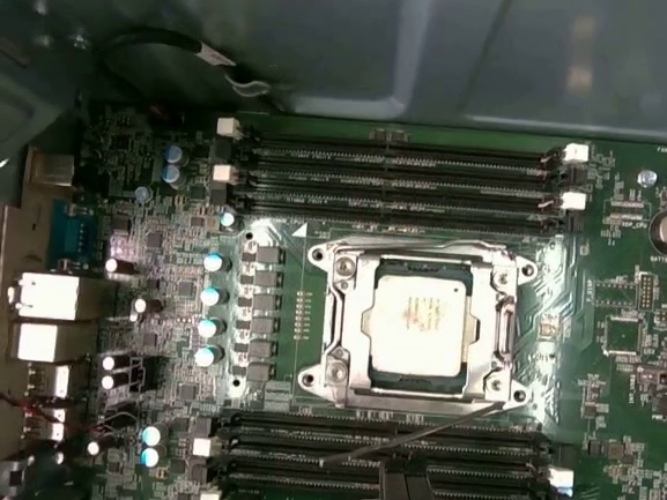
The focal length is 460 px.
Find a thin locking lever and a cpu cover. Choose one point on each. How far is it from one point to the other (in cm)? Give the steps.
Thin locking lever: at (416, 434), depth ≈ 19.9 cm
Cpu cover: at (505, 310), depth ≈ 20.0 cm
Difference in the image plane ≈ 6.7 cm
Depth difference = 20.0 - 19.9 = 0.1 cm
Total distance = √(difference in the image plane² + depth difference²) = √(6.7² + 0.1²) = 6.7 cm
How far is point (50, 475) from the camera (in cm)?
19.5
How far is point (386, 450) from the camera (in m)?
0.197
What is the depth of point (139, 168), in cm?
20.8
